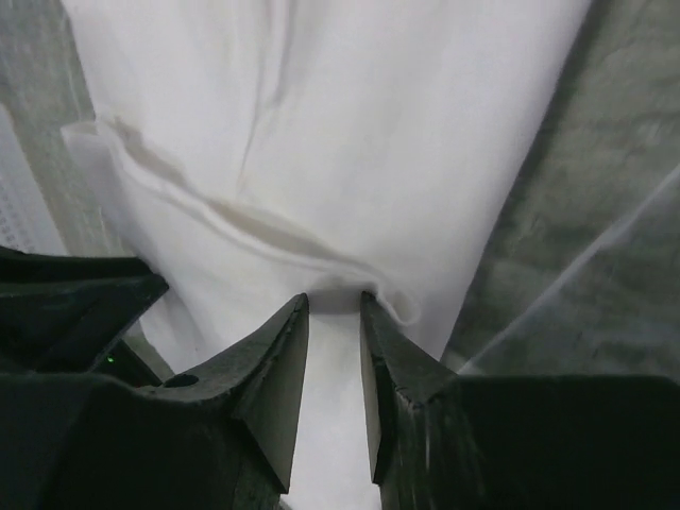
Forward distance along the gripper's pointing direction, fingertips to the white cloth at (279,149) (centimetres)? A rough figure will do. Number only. 4
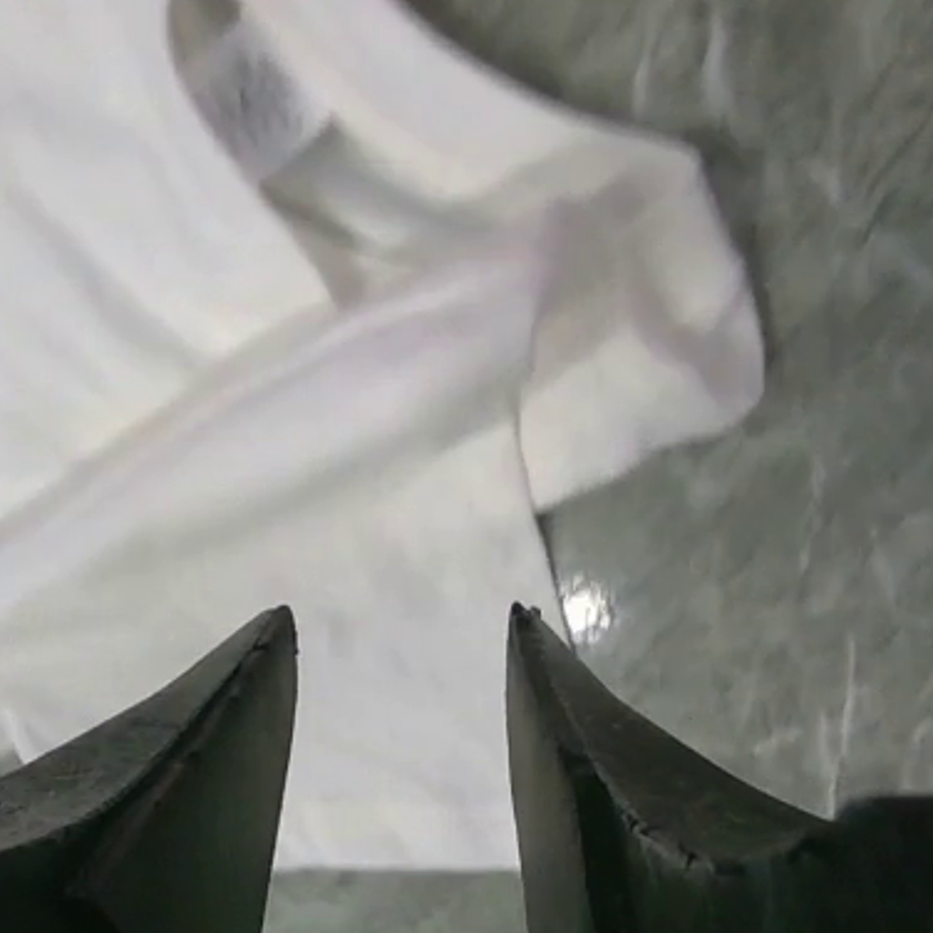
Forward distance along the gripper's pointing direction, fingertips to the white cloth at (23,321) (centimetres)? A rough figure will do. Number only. 13
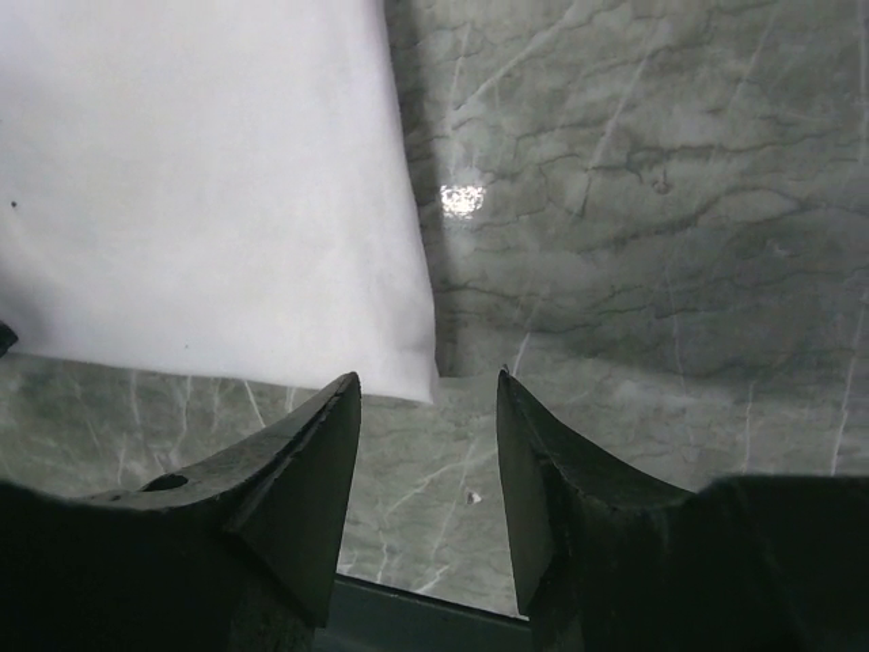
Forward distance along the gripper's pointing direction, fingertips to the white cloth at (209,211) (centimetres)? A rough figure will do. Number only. 5
